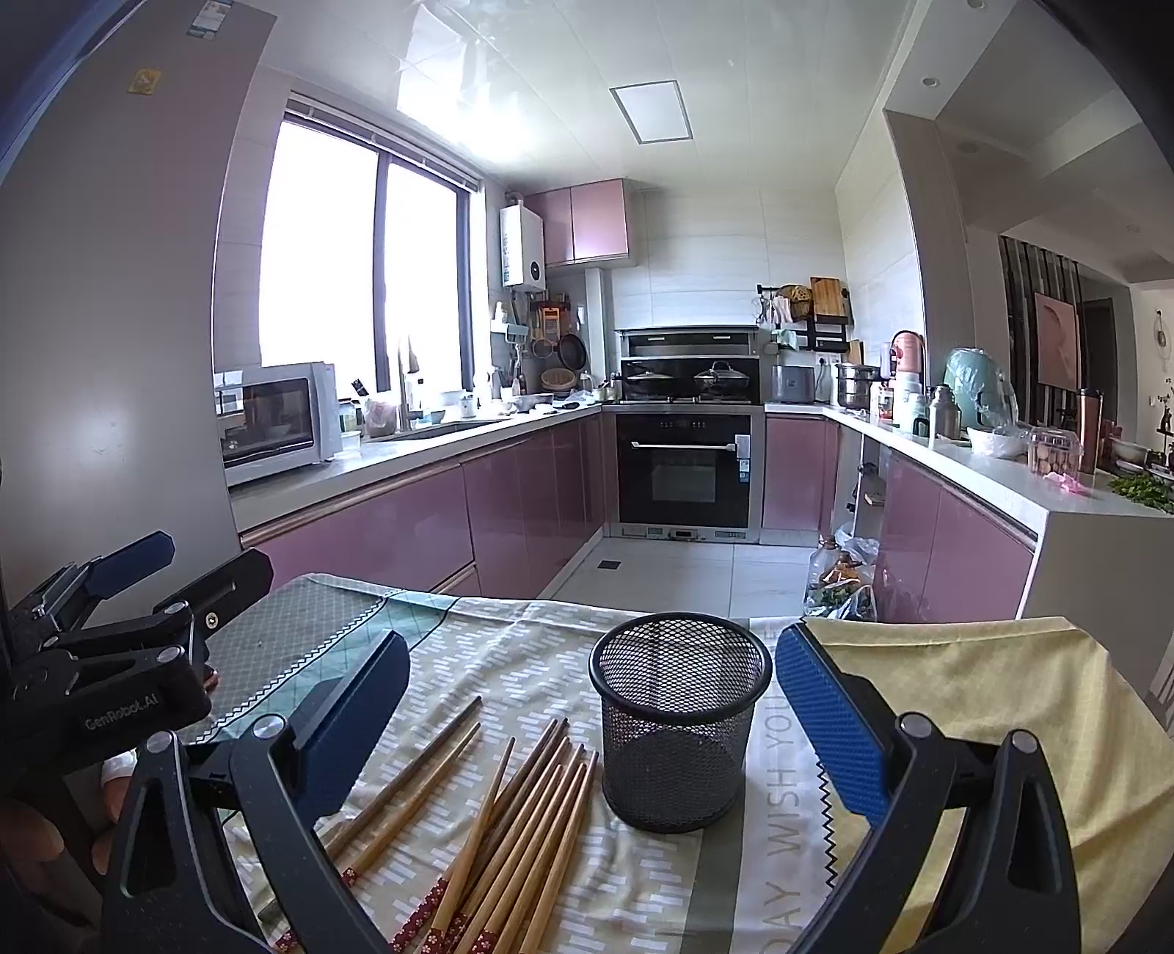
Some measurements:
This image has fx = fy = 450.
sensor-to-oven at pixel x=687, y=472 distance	2.49 meters
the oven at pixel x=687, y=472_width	0.84 meters
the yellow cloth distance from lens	0.28 meters
